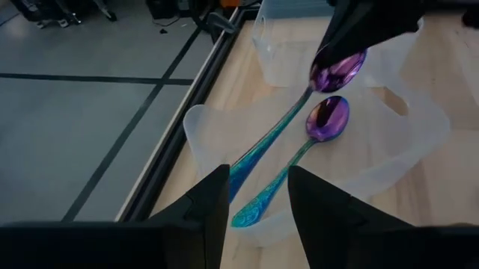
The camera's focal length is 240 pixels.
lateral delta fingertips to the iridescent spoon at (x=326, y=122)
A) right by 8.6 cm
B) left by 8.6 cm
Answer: A)
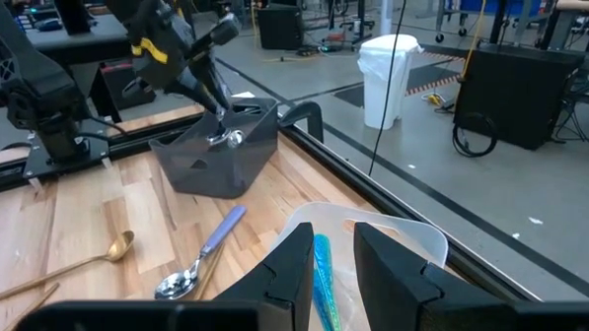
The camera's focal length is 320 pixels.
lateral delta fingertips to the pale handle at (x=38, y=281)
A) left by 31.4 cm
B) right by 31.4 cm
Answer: A)
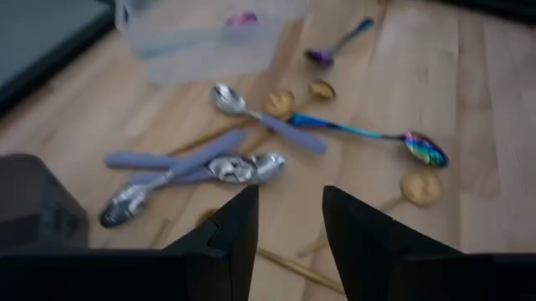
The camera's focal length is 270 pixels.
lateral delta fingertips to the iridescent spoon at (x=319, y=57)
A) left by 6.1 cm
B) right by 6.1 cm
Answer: B)
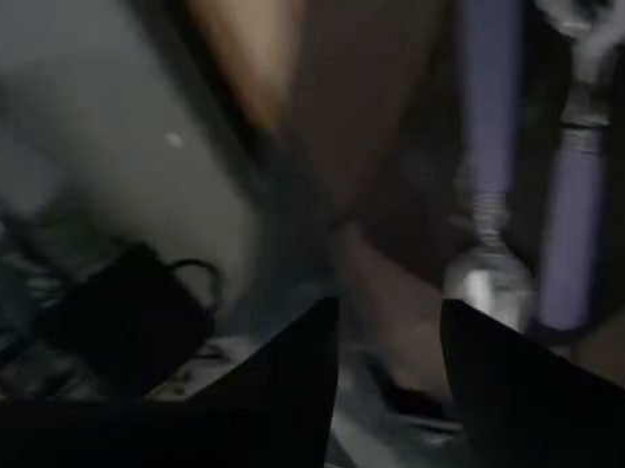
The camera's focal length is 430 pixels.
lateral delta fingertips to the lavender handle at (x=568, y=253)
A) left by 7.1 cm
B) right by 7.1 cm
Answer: B)
